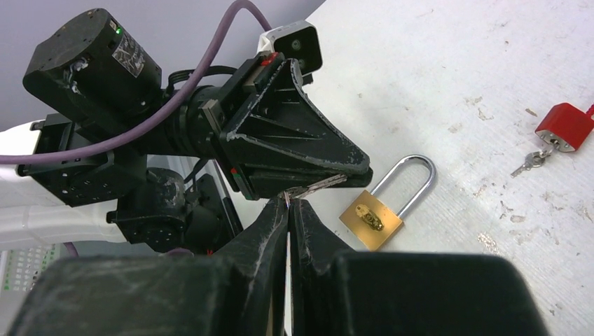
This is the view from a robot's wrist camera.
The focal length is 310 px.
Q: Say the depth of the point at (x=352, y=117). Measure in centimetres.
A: 41.3 cm
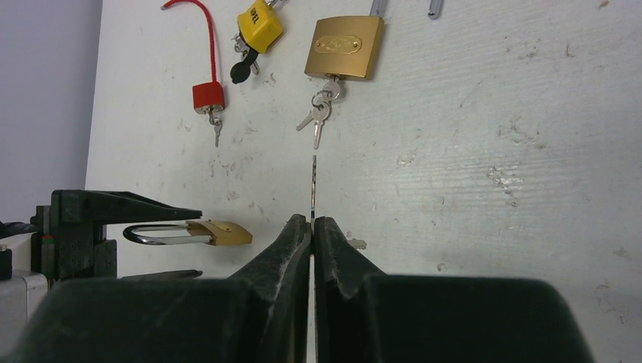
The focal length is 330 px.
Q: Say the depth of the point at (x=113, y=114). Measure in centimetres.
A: 59.8 cm
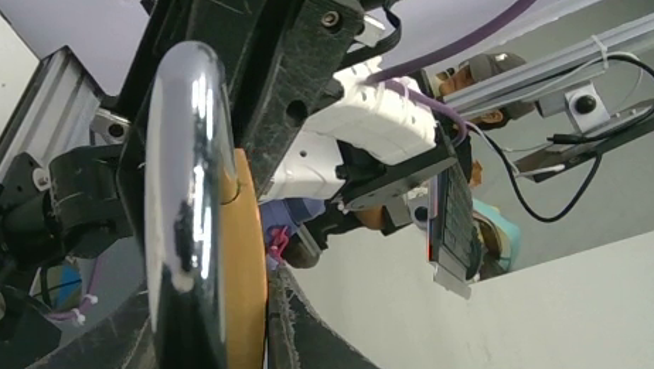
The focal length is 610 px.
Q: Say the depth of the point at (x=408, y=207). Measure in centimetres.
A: 95.9 cm
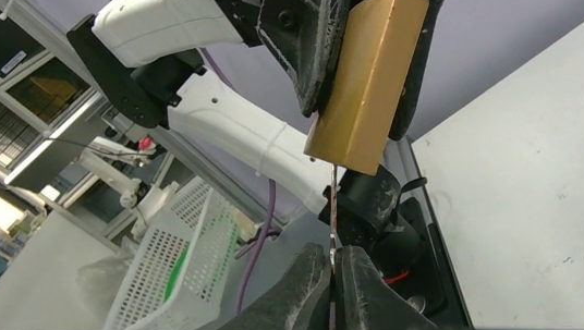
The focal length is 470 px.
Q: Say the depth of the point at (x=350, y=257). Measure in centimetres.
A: 12.6 cm
